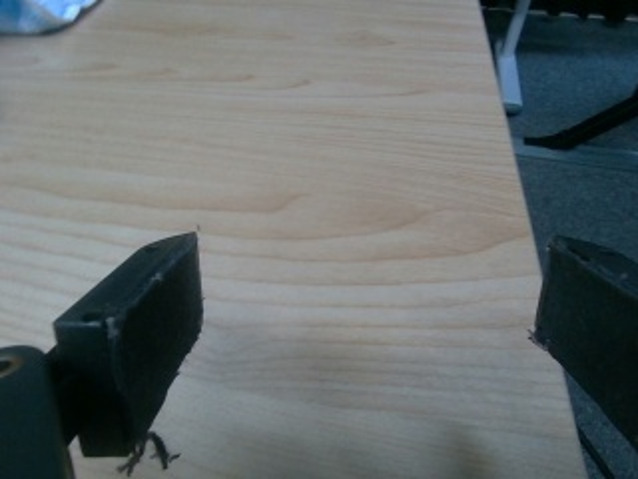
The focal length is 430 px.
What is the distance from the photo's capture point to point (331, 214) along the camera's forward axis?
0.579 ft

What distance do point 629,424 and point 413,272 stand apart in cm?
9.2

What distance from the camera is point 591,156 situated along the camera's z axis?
122.1cm

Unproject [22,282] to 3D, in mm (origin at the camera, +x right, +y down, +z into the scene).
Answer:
(-103, 15, 152)

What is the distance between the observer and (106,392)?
65 millimetres

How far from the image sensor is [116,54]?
27.3 centimetres

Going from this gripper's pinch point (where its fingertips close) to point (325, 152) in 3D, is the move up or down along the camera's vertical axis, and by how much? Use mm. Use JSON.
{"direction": "up", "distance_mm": 47}

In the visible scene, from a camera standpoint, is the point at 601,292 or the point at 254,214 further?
the point at 254,214

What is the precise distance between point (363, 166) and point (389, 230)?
41mm

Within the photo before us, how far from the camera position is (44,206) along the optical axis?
17.8 centimetres

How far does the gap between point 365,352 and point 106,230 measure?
11.0 centimetres

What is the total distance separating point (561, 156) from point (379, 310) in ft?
4.25

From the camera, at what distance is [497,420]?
0.12 metres

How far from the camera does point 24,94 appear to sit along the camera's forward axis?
9.40 inches

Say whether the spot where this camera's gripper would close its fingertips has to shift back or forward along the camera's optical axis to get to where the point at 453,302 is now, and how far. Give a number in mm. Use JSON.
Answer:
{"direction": "forward", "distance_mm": 36}

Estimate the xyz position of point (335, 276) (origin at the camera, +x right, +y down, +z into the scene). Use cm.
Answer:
(0.6, 1.3, 15.5)

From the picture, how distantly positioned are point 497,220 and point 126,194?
154mm

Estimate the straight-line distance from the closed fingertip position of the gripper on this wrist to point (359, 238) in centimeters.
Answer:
5.6

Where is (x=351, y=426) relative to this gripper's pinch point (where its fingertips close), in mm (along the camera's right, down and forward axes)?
(-2, 45, 8)

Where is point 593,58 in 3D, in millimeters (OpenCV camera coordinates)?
(1037, -683, 1608)

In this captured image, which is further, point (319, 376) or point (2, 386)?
point (319, 376)

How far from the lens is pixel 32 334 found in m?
0.14

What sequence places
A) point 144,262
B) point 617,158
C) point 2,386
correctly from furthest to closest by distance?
point 617,158
point 144,262
point 2,386

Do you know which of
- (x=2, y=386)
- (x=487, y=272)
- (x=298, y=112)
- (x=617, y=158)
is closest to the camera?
(x=2, y=386)

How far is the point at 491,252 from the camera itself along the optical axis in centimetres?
16.3

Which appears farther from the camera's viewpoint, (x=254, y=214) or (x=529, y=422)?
(x=254, y=214)

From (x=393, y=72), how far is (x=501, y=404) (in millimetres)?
199
